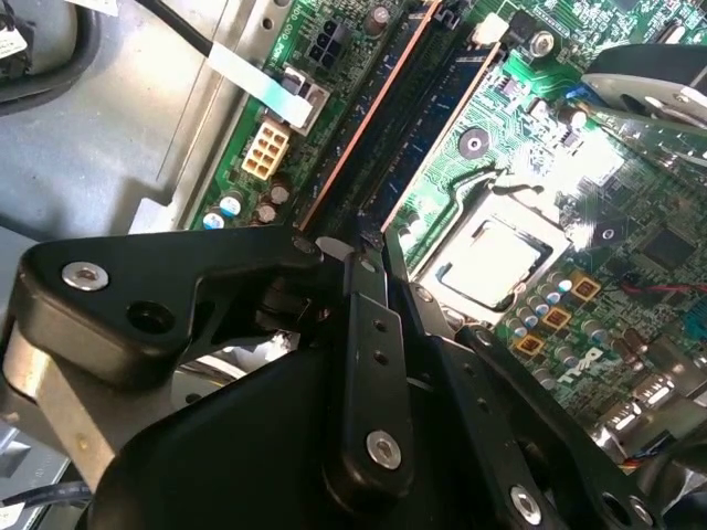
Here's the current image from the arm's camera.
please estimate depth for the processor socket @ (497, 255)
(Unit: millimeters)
186
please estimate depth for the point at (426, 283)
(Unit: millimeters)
191
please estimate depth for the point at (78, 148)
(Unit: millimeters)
177
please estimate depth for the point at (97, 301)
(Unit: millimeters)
68
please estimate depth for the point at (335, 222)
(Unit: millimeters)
164
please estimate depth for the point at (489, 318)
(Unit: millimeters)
201
